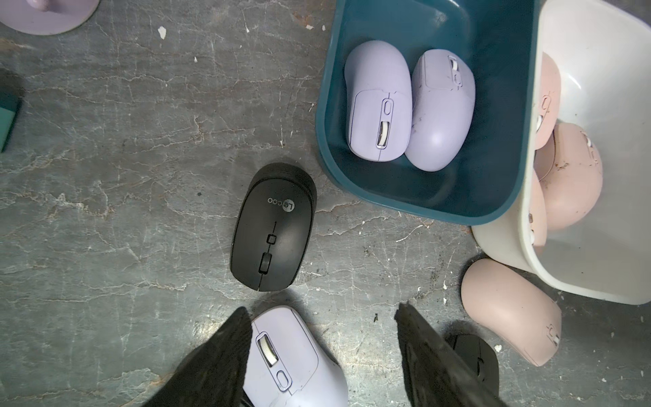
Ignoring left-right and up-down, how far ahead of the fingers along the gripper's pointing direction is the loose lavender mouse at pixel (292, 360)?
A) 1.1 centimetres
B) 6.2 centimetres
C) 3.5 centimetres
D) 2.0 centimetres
C)
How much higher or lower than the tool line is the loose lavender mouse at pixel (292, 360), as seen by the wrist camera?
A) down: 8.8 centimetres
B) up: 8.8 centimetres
A)
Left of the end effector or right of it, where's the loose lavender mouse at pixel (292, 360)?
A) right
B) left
B)
